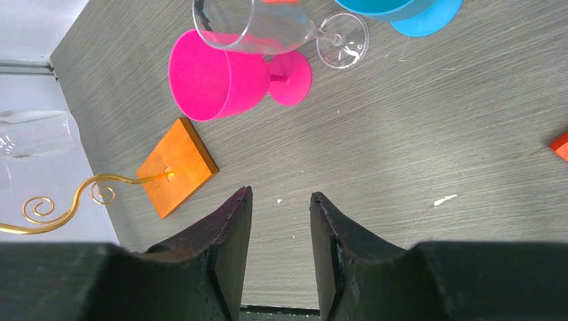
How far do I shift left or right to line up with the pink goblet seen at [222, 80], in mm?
67 mm left
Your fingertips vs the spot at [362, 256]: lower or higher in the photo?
higher
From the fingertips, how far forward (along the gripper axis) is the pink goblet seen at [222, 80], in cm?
18.6 cm
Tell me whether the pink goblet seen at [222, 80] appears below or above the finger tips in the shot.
above
